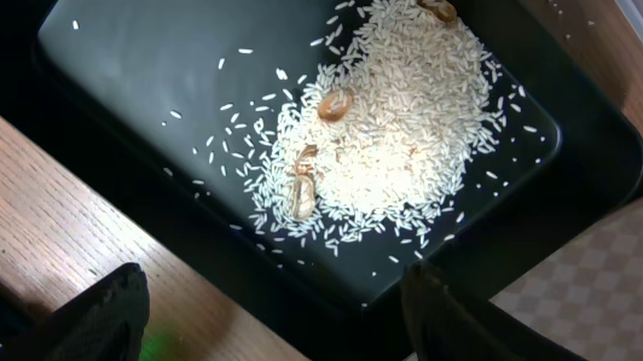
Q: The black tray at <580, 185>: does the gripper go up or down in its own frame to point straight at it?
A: You'd move down.
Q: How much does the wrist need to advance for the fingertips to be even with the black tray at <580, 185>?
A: Looks like 0.090m.
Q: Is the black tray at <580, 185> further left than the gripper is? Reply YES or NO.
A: NO
